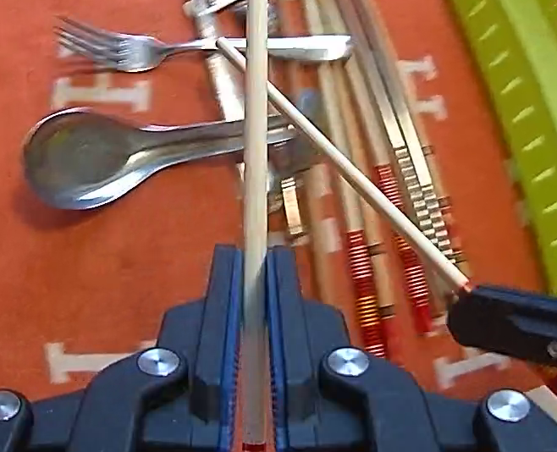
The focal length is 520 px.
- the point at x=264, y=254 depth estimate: 5.0 inches.
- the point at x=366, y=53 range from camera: 11.4 inches.
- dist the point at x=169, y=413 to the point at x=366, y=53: 10.1 inches.
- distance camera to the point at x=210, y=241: 9.1 inches.
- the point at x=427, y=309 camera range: 10.0 inches.
